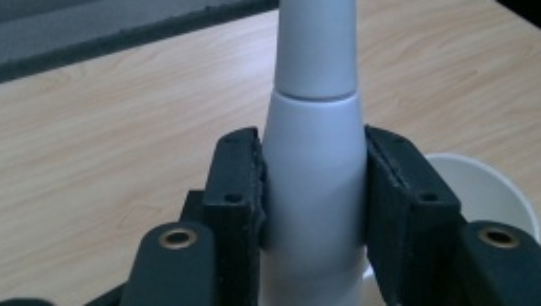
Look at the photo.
[request] Work out how far point (80,51) is from point (231,212). I need it in cm. Number only.
[reply] 145.8
[request] From where the camera stands, is point (223,237) or point (154,116) closer?
[reply] point (223,237)
[request] How long would a straight line from point (516,181) to point (223,237) be, in cm? Number only.
[reply] 36.8
